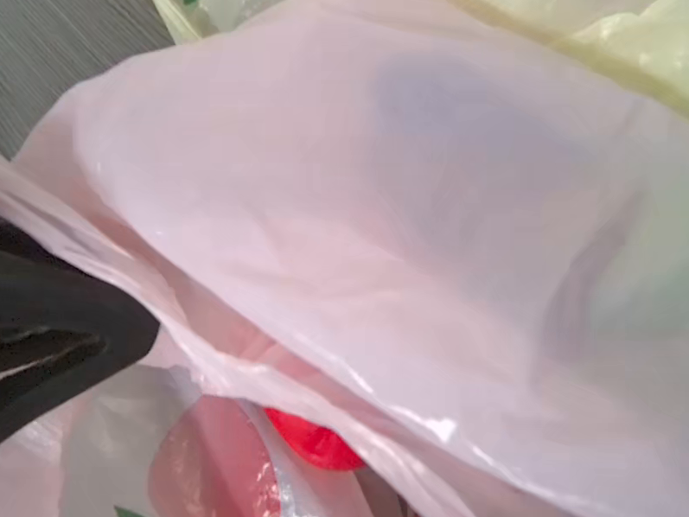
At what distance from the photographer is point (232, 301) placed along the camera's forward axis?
126 mm

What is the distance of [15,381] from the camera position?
0.13 meters

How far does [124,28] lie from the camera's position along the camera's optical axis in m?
0.32

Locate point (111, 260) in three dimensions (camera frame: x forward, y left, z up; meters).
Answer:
(0.136, 0.055, 0.000)

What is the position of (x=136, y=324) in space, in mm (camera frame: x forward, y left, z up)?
(137, 49, -14)

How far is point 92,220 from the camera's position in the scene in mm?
143

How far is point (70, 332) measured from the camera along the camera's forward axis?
0.14 metres

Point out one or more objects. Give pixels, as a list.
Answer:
- red apple (312,439)

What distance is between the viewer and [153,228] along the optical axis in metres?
0.14

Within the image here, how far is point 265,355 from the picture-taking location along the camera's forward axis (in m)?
0.13

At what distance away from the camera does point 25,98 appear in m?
0.32
